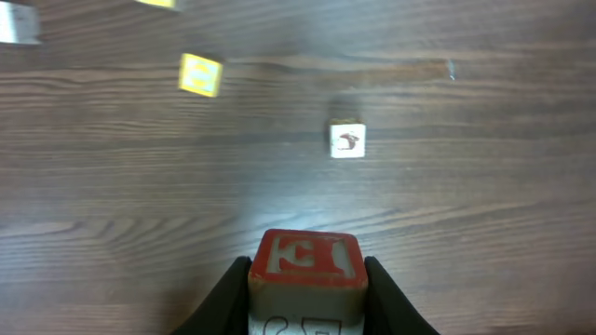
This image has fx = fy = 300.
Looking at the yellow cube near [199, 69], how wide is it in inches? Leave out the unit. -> 1.3
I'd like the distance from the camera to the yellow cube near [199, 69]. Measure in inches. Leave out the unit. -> 9.9
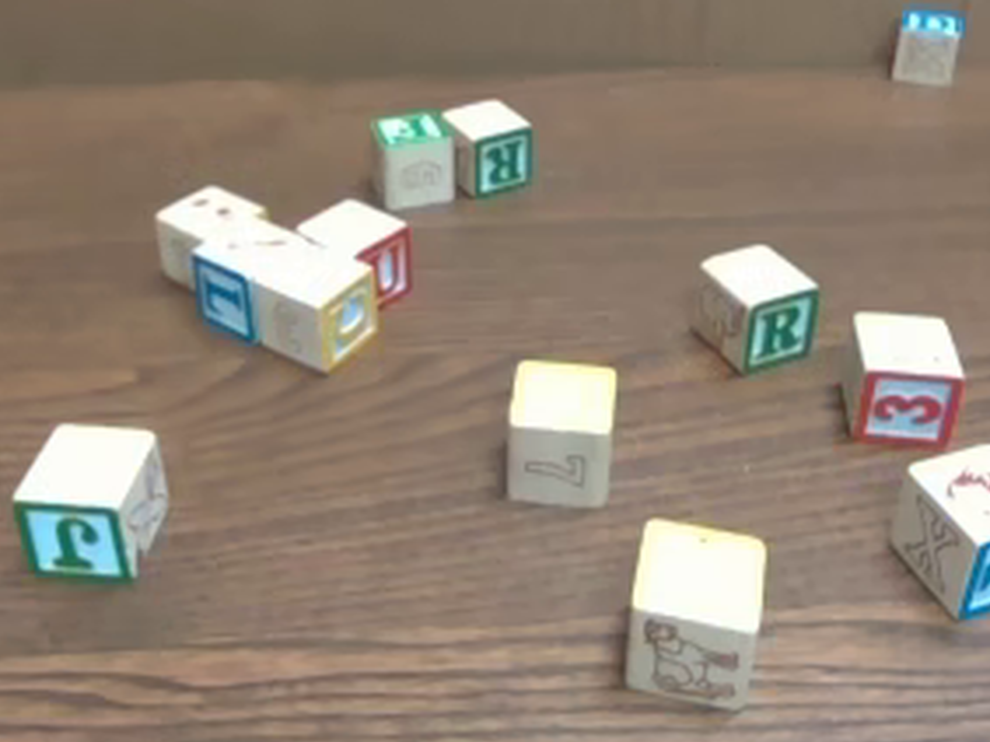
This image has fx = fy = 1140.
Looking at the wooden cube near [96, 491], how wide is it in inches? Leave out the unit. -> 1.6
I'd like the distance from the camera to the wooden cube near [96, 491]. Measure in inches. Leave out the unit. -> 11.9
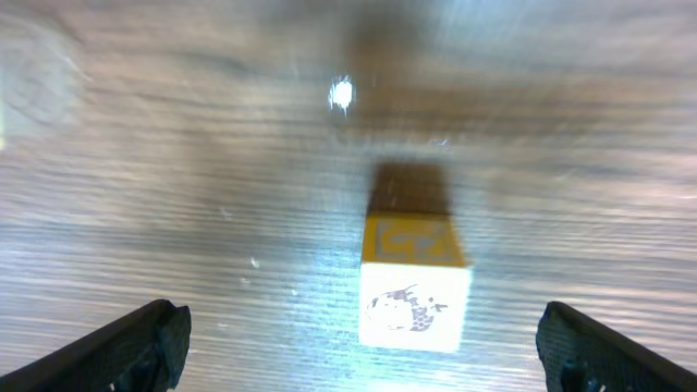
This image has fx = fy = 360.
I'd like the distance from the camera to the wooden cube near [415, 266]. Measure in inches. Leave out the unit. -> 3.9
